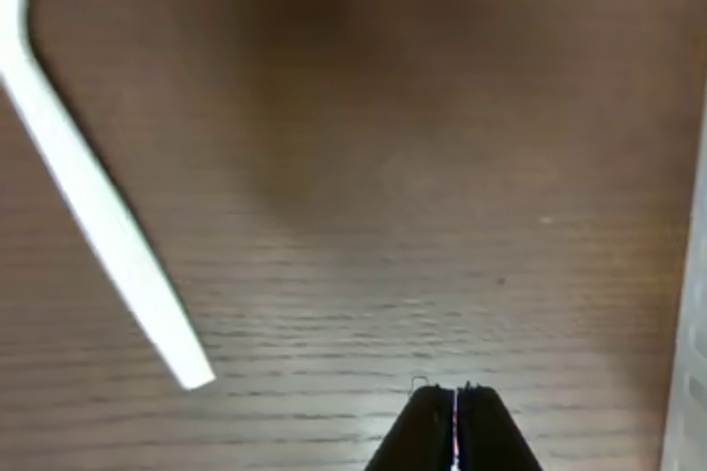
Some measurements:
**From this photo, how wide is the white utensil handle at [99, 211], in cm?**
1.4 cm.

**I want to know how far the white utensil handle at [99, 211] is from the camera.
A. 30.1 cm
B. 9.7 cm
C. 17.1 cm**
C. 17.1 cm

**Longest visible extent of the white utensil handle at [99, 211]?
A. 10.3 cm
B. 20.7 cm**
A. 10.3 cm

